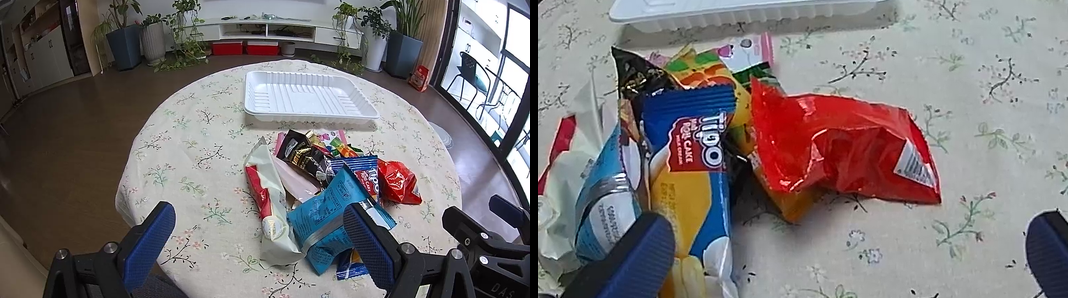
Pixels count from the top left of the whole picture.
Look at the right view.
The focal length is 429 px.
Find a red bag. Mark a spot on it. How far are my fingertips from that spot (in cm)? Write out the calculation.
Where the fingertips would meet: pixel (853, 211), depth ≈ 12.9 cm
Red bag: pixel (841, 147), depth ≈ 22.0 cm
Ahead = object depth - fingertip depth = 22.0 - 12.9 = 9.1 cm
Right of the fingertips ≈ -0.5 cm
Down from the fingertips ≈ -0.9 cm
Distance = √(ahead² + right² + down²) = √(9.1² + (-0.5)² + (-0.9)²) = 9.2 cm
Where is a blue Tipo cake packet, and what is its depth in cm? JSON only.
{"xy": [702, 189], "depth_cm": 19.3}
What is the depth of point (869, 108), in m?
0.241
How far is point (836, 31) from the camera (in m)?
0.365
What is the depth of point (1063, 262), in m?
0.081
